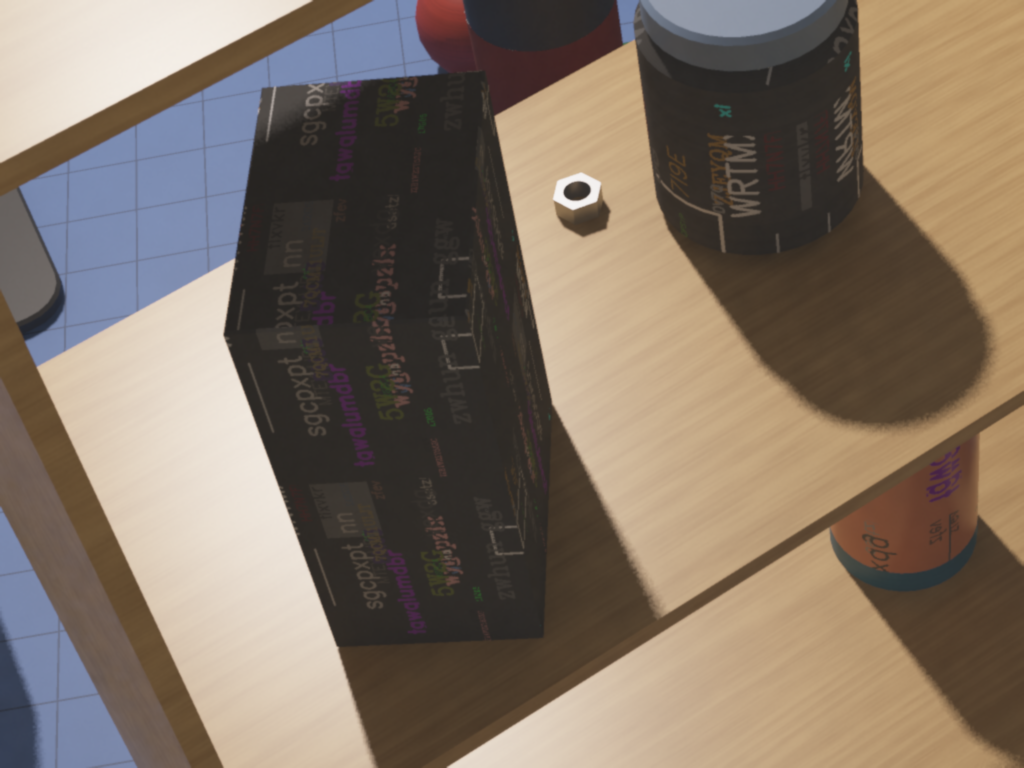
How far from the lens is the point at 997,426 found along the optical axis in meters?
1.117

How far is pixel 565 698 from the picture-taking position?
105.4 cm

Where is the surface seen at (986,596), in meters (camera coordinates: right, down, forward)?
(0.218, 0.098, 1.057)

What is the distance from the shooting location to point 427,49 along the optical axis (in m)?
1.316

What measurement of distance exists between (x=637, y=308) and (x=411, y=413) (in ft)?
0.613

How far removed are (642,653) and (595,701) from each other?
0.108ft

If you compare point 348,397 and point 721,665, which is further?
point 721,665

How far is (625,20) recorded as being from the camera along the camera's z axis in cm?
135.3

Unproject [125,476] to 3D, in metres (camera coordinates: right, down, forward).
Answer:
(-0.133, 0.032, 0.794)

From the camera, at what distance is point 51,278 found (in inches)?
50.02

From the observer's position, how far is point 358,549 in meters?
0.693

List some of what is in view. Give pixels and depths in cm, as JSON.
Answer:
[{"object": "box", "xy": [396, 357], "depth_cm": 62.3}]

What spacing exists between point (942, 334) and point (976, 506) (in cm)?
28.6

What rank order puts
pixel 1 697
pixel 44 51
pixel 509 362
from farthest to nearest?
pixel 1 697 > pixel 509 362 > pixel 44 51

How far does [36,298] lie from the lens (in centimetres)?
126.2

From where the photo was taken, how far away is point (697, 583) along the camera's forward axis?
2.403ft

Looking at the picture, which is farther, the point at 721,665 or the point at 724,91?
the point at 721,665

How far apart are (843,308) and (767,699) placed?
0.295 metres
